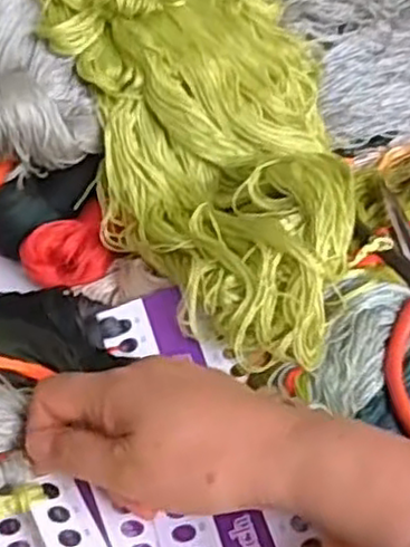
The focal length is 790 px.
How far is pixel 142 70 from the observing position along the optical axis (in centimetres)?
50.6

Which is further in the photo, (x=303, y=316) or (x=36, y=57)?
(x=36, y=57)

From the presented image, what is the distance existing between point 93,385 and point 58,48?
0.253 metres

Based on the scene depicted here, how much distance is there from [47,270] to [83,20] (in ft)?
0.550

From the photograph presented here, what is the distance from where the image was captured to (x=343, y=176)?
493mm

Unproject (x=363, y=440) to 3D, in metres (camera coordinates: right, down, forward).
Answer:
(0.065, 0.069, 0.334)

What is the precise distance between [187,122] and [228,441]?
237mm

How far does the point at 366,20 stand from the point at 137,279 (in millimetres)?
280

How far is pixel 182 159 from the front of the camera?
0.512 metres

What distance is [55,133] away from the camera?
0.508 metres

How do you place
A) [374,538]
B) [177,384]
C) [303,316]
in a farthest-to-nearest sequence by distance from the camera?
[303,316] > [177,384] > [374,538]

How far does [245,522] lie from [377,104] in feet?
1.104

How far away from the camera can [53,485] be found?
1.294ft

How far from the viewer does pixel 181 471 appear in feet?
1.111

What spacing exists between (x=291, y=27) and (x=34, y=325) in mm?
294

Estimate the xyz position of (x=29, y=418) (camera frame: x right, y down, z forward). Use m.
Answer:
(-0.089, 0.073, 0.392)

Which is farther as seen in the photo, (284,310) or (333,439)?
(284,310)

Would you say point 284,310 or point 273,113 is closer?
point 284,310

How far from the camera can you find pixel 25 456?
0.388m

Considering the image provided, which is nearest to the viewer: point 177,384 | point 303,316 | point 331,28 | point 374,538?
point 374,538

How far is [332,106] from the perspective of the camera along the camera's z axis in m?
0.583

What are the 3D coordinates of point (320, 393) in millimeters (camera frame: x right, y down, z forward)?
(61, 64, 427)

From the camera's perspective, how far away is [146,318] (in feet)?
1.562
